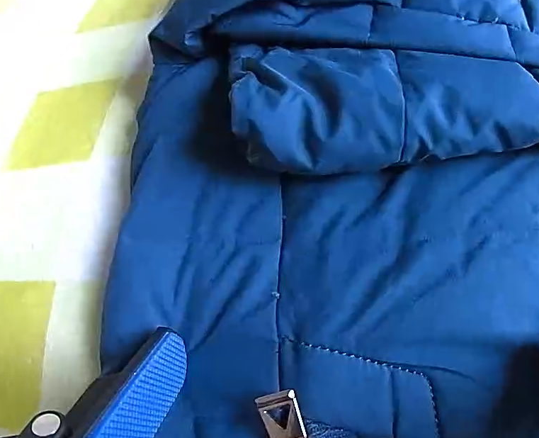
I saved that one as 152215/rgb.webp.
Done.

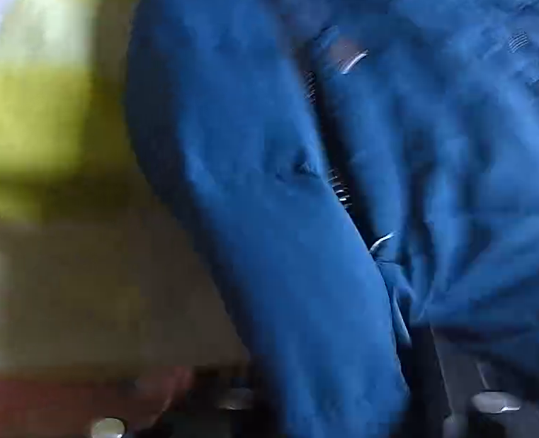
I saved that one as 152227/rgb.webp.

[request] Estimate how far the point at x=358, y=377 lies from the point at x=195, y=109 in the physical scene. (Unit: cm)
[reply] 8 centimeters
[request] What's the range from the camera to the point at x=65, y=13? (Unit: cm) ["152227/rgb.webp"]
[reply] 16 centimeters
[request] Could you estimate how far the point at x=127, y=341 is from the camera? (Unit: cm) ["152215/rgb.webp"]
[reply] 11 centimeters
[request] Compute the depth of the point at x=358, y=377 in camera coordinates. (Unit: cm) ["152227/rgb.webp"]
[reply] 8 centimeters
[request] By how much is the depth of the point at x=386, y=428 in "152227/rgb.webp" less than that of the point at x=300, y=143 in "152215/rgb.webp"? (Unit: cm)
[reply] 5 centimeters
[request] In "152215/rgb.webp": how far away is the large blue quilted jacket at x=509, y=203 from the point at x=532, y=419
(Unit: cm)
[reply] 6 centimeters
